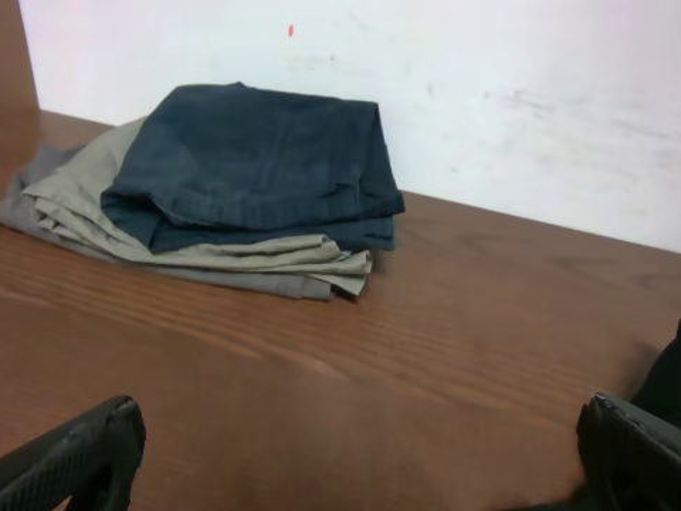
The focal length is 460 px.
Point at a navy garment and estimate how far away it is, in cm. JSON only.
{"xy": [254, 165], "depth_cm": 43.0}
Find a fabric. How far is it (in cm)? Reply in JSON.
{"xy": [12, 212], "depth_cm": 37.9}
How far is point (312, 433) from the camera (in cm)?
27.9
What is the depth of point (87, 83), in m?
0.609
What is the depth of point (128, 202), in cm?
36.4
